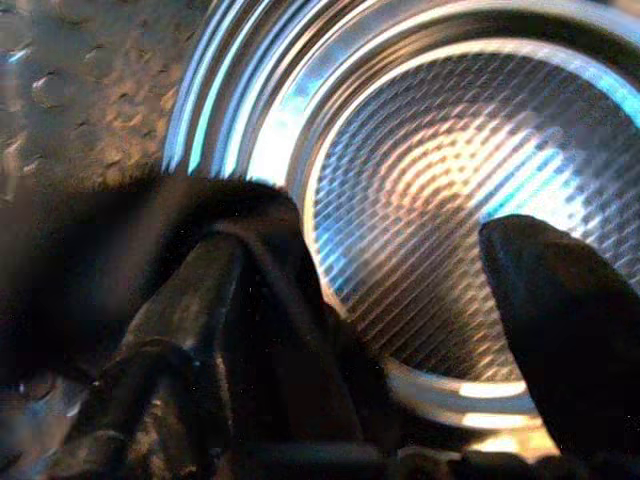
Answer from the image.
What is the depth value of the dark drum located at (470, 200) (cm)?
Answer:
37.9cm
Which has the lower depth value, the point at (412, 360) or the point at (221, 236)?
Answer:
the point at (221, 236)
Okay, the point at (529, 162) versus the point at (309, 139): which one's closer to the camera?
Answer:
the point at (529, 162)
